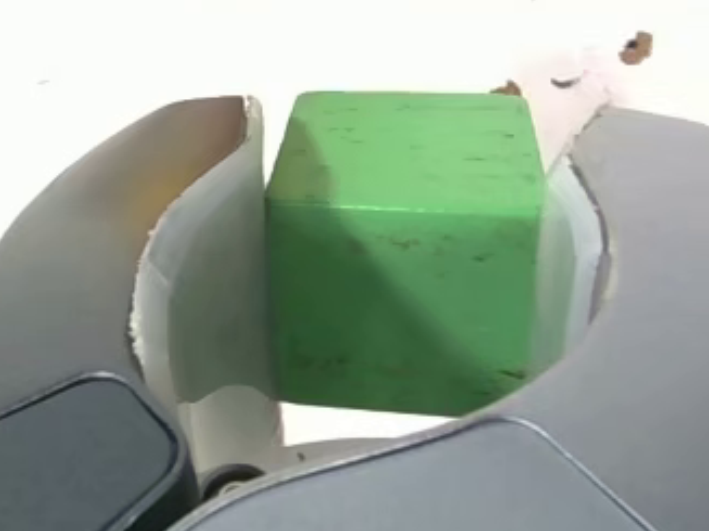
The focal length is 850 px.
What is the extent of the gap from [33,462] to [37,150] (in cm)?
23.1

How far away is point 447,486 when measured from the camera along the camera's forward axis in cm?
6.1

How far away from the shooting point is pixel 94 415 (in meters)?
0.071

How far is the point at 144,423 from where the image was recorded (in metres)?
0.070

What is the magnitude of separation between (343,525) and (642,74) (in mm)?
229

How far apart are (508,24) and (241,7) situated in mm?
79

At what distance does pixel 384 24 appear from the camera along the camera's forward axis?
25.1 centimetres

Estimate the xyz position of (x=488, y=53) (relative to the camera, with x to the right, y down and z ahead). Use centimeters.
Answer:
(4.0, -6.4, 25.5)

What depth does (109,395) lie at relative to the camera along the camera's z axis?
0.237 feet

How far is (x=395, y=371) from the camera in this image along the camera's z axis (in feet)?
0.388

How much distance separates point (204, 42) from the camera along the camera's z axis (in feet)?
0.836

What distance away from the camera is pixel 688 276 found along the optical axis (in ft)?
0.251

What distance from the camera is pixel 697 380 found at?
0.222ft

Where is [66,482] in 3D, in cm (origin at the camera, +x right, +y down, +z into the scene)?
(-2.3, 1.7, 6.6)

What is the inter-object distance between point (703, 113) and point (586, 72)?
3.8cm

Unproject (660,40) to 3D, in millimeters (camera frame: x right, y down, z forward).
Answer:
(89, -66, 252)
